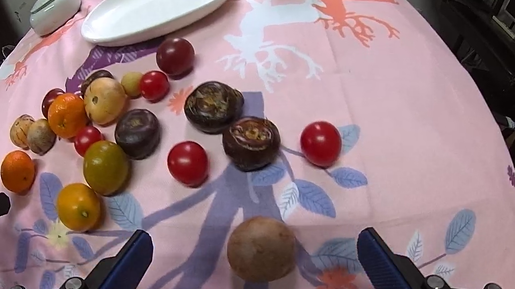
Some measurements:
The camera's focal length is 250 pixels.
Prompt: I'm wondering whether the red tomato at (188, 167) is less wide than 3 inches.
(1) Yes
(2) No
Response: 1

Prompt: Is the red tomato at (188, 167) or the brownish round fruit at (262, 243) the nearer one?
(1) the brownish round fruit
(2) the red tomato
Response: 1

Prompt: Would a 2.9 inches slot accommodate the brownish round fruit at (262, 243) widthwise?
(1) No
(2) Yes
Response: 2

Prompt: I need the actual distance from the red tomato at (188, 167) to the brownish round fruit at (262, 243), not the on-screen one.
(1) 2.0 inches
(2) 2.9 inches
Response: 2

